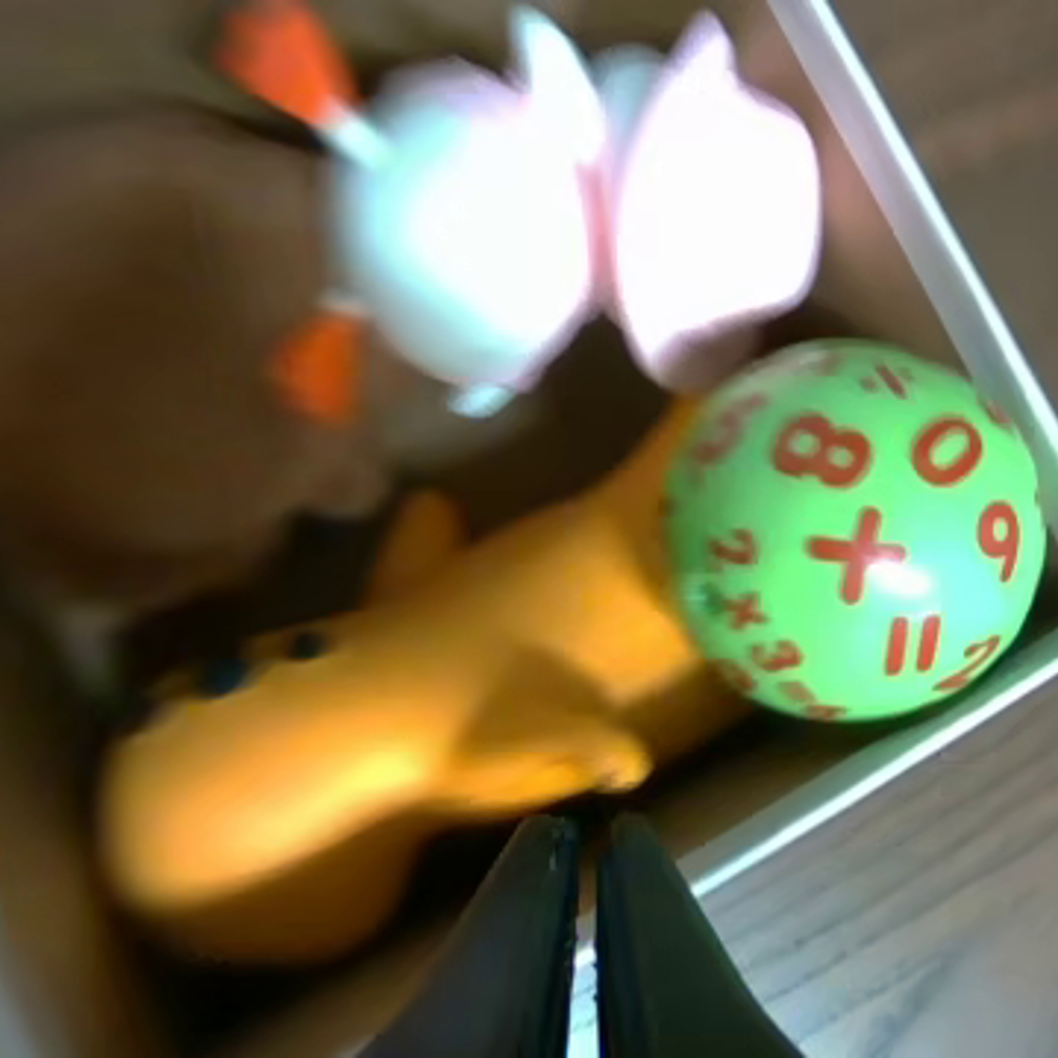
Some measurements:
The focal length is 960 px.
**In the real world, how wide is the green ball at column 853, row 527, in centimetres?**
About 5.9 cm across.

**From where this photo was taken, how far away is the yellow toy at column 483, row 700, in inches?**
That's 6.6 in.

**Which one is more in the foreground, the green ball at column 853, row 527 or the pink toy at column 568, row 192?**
The green ball, I think.

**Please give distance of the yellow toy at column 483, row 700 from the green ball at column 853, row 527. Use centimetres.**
The distance is about 7.0 cm.

